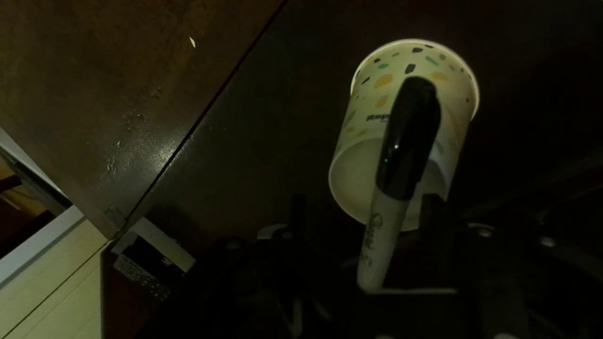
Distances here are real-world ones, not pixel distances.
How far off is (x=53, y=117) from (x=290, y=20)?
1.261ft

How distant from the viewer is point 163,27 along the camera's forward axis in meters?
0.313

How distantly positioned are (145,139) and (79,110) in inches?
4.04

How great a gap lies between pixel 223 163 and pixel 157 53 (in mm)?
126

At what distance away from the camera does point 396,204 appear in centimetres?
15.9

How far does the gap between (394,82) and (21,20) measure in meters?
0.430

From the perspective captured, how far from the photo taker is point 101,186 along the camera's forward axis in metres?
0.510

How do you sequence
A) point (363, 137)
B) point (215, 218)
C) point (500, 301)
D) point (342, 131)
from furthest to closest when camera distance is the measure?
point (215, 218) → point (342, 131) → point (363, 137) → point (500, 301)

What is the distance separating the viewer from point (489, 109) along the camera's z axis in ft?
0.799

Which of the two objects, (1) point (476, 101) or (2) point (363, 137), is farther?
(1) point (476, 101)

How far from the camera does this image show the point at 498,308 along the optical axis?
0.079 m

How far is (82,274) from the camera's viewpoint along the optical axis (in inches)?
36.39

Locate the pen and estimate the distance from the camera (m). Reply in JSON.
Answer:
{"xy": [384, 231], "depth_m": 0.172}

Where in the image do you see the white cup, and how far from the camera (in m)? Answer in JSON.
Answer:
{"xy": [361, 130], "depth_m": 0.180}

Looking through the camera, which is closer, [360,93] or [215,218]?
[360,93]

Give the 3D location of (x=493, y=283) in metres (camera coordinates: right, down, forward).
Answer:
(0.050, 0.029, 0.091)

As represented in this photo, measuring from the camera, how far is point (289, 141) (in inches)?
12.84

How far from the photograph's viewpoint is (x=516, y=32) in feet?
0.693

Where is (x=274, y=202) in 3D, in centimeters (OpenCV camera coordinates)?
(-3.3, 3.4, 38.4)
